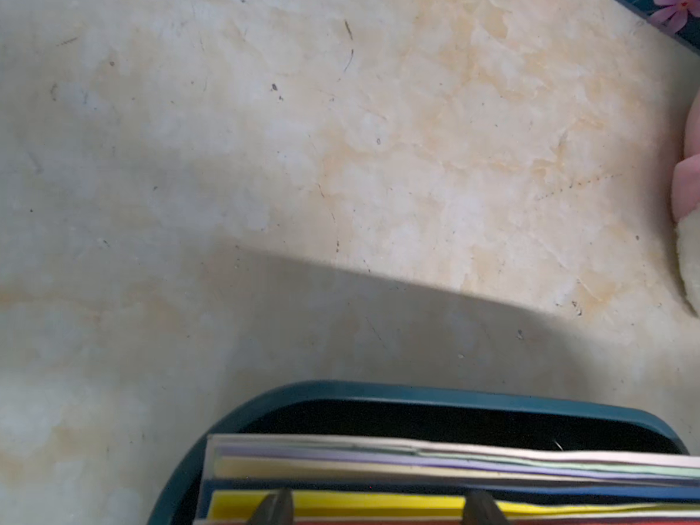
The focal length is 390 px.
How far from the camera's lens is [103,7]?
204 mm

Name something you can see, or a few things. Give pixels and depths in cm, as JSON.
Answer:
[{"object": "sealed envelopes", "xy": [453, 472], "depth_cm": 13.1}]

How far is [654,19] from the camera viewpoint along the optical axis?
0.368 m

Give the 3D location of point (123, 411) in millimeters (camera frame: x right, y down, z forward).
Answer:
(-92, 58, 167)

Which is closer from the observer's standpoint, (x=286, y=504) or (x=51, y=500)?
(x=286, y=504)

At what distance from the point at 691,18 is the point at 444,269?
1.221 feet

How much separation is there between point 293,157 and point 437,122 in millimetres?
98

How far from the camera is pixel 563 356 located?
245 millimetres

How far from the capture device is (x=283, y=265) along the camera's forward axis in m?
0.202

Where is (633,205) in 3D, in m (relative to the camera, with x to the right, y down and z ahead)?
(0.228, -0.042, 0.298)

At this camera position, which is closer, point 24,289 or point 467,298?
point 24,289

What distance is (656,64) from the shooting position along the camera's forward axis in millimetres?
345

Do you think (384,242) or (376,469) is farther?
(384,242)

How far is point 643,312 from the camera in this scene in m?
0.278

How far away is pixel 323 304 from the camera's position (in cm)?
20.4

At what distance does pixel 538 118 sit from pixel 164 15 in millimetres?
240

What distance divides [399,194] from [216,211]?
10.0 cm

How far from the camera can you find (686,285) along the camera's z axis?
0.276 m
